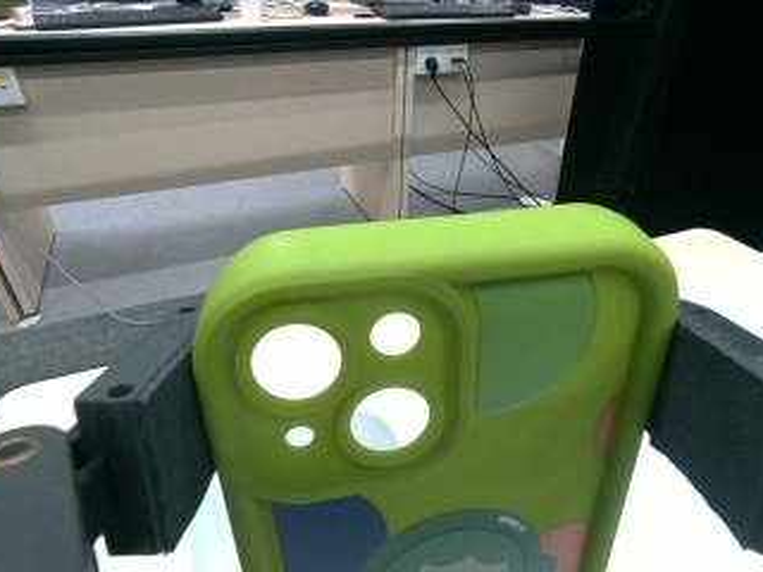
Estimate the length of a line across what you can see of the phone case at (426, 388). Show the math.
Physical size ~ 6.9 cm
Edges: (199, 388), (654, 388)
Size in the image = 654 - 199 = 455 px
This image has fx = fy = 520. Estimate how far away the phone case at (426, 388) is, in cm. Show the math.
Depth = focal length * physical size / size in the image = 520 * 6.9 / 455 = 7.9 cm
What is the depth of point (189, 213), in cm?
212.5
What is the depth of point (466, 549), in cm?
8.9
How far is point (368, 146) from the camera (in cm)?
169.2
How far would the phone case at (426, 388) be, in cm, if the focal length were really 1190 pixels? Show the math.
Depth = focal length * physical size / size in the image = 1190 * 6.9 / 455 = 18.0 cm
